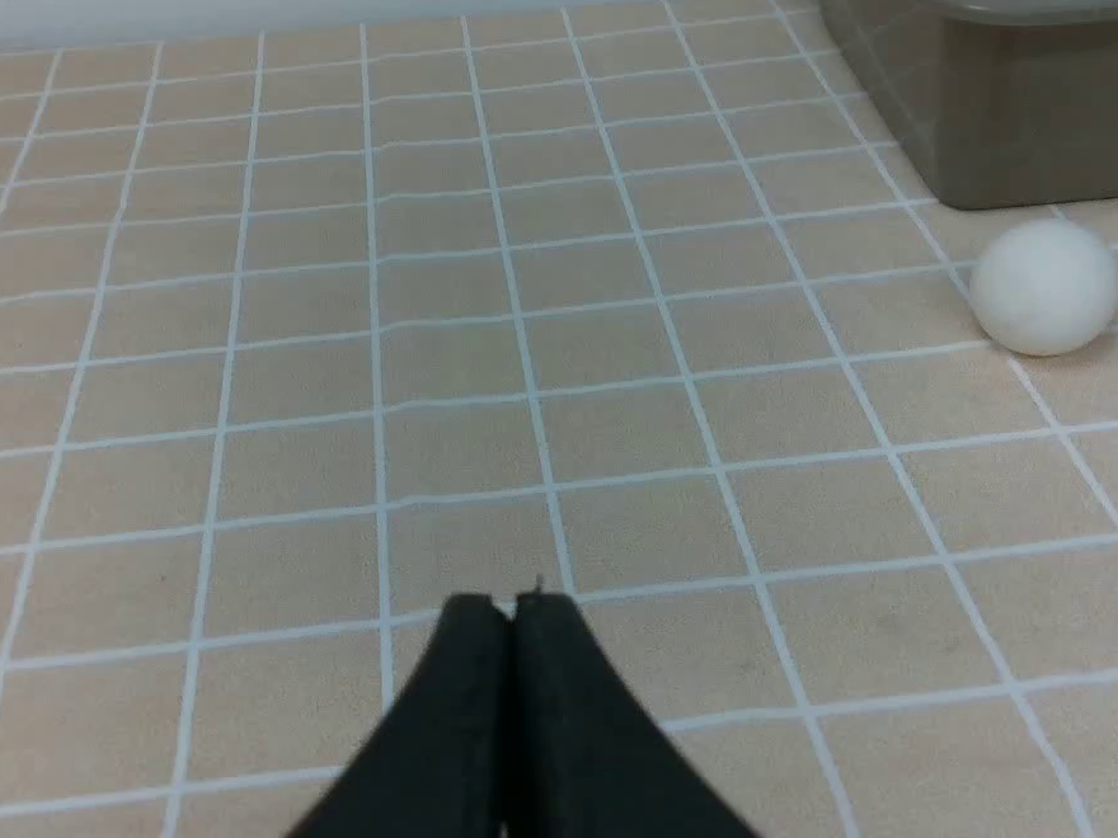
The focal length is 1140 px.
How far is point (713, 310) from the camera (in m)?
0.374
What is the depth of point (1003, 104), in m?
0.360
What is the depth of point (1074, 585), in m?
0.285
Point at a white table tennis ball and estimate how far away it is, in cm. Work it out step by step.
Pixel: (1043, 296)
Edges: (1015, 227), (1076, 348)
Size in the image = √((1076 - 1015)² + (348 - 227)²) = 136 px
Real size ≈ 3.9 cm
Depth = focal length × real size / size in the image = 1140 × 3.9 / 136 = 32.7 cm
